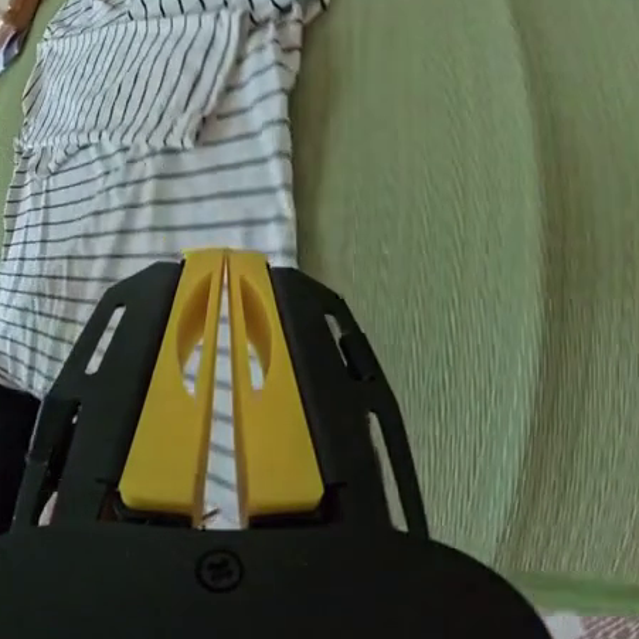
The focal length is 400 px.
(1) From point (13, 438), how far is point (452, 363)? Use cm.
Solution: The distance is about 54.8cm.
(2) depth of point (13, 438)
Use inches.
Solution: Estimated at 17.0in.
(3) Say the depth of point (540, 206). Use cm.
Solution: Maybe 21.1cm.
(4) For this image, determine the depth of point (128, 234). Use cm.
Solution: About 35.1cm.
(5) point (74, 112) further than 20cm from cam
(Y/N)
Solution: Y
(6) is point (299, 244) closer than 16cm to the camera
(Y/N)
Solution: N
